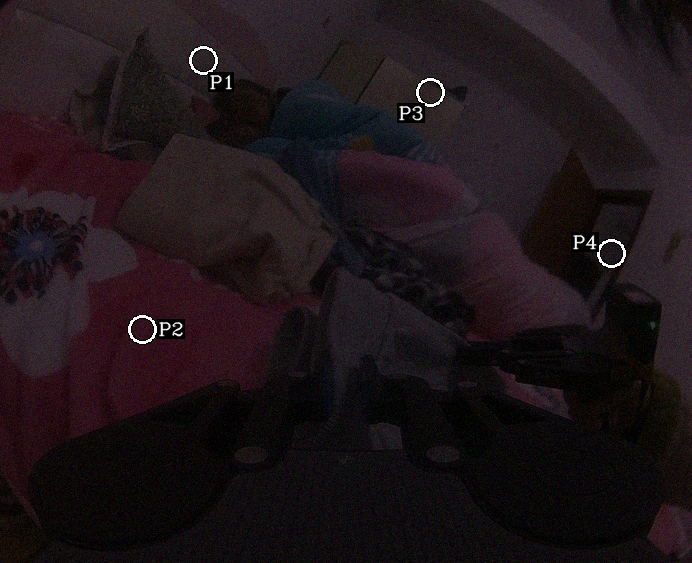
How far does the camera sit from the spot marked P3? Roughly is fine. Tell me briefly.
2027 mm or so.
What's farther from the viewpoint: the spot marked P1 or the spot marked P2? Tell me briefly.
Farther: the spot marked P1
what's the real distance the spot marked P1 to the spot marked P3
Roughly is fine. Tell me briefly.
Close to 1777 mm.
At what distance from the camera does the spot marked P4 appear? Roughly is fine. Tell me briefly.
Estimated at 2924 mm.
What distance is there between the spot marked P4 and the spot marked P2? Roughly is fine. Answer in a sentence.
The distance is about 4305 mm.
